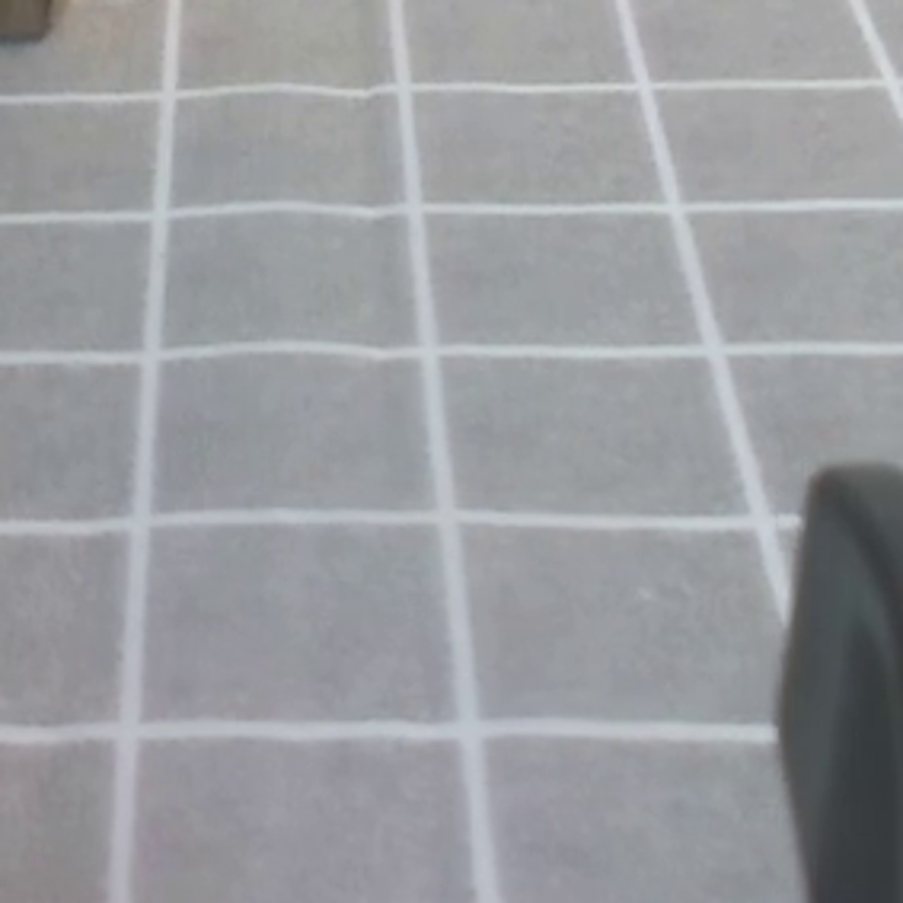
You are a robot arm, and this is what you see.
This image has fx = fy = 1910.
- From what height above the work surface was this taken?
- 9 inches
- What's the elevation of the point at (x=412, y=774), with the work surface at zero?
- 0 inches
